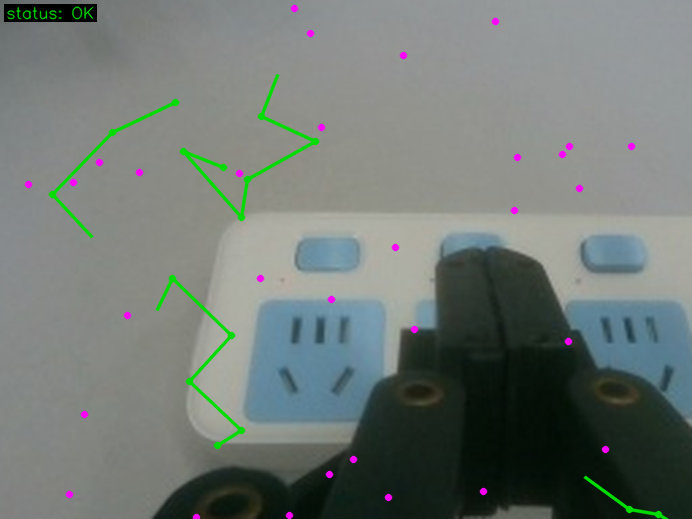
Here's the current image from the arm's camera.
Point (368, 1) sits 28.5 centimeters from the camera.
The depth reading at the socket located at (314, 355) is 15.7 centimeters.
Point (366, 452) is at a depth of 6.2 centimeters.
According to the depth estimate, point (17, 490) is 17.5 centimeters from the camera.
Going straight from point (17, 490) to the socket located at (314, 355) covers 9.2 centimeters.
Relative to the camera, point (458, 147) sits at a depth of 23.1 centimeters.
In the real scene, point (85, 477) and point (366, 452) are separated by 14.1 centimeters, point to point.
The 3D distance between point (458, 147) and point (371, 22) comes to 8.6 centimeters.
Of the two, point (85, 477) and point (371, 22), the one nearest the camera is point (85, 477).
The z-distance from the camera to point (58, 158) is 24.1 centimeters.
